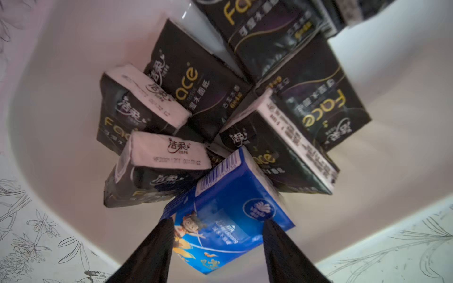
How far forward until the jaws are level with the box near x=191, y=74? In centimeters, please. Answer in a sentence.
The gripper's remaining advance to be level with the box near x=191, y=74 is 4.0 cm.

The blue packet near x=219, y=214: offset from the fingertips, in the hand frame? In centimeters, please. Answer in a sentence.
Using the gripper's own axes, the move from the fingertips to the blue packet near x=219, y=214 is 0.0 cm to the right, 1.1 cm up and 0.1 cm forward.

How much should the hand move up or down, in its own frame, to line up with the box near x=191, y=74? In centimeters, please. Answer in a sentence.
In the eye-in-hand camera, the up/down gap between the gripper's aim and the box near x=191, y=74 is 7.7 cm up.

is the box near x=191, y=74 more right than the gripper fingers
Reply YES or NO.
NO.

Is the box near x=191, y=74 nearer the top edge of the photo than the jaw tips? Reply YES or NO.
YES.

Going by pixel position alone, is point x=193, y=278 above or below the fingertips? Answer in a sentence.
In the image, point x=193, y=278 is below the fingertips.

